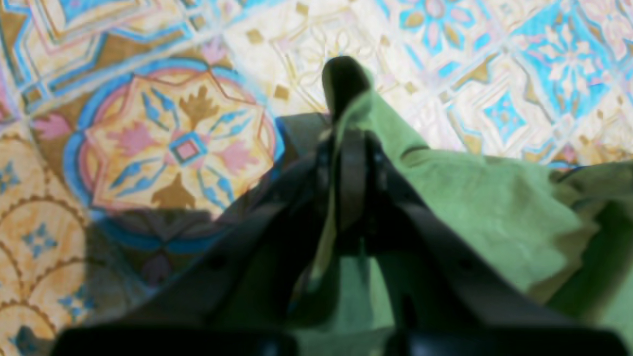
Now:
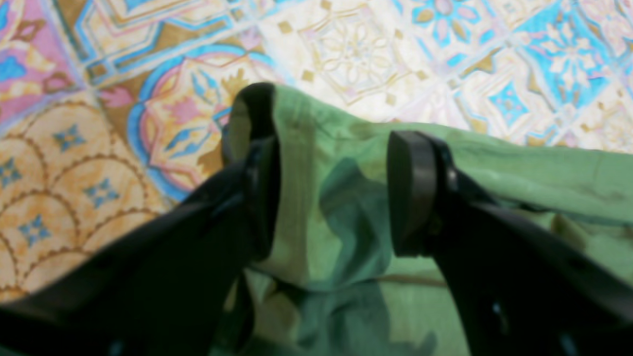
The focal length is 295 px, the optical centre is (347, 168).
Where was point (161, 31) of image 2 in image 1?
[104, 45]
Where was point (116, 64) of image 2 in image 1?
[52, 87]
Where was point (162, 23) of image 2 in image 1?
[105, 35]
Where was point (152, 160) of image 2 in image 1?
[95, 199]
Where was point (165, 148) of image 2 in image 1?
[111, 185]
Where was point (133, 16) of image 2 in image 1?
[72, 28]
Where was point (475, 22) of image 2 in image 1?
[469, 26]
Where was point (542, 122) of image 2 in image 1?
[540, 134]
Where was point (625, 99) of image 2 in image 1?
[625, 106]
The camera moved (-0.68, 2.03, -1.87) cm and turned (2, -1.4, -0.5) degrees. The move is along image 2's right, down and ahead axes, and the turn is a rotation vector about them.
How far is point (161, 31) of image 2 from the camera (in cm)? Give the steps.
Same point in image 1: (104, 45)
Lens distortion: small
Corrected for the turn = (104, 45) rotated by (-2, 1.4, 0.5) degrees = (120, 57)
Shift in x = 120 - 161 = -41 px
Pixels from centre = 120 - 347 = -227 px
Depth = (focal length * move right - pixels from centre * move ahead) / shift = (295 * (-0.68) - (-227) * (-1.87)) / (-41) = (-200.6 - 424.49) / (-41) = -625.09 / (-41) = 15.2 cm
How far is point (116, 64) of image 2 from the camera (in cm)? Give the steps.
Same point in image 1: (52, 87)
Lens distortion: small
Corrected for the turn = (52, 87) rotated by (-2, 1.4, 0.5) degrees = (69, 97)
Shift in x = 69 - 116 = -47 px
Pixels from centre = 69 - 347 = -278 px
Depth = (focal length * move right - pixels from centre * move ahead) / shift = (295 * (-0.68) - (-278) * (-1.87)) / (-47) = (-200.6 - 519.86) / (-47) = -720.46 / (-47) = 15.3 cm
